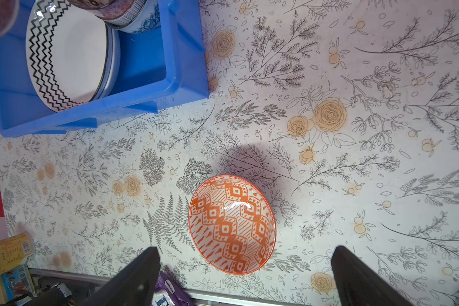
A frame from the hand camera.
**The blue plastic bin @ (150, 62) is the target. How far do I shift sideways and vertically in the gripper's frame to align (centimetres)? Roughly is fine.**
The gripper should go 16 cm to the left and 8 cm up.

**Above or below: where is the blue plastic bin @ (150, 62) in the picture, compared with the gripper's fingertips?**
In the picture, the blue plastic bin @ (150, 62) is above the gripper's fingertips.

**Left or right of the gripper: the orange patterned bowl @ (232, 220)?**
Going by the photo, left.

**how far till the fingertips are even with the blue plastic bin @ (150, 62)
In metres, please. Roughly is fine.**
Approximately 0.28 m.

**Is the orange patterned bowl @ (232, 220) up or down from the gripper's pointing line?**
Move down.

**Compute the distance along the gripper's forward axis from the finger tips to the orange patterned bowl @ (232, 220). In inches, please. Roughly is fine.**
Still 6 in.

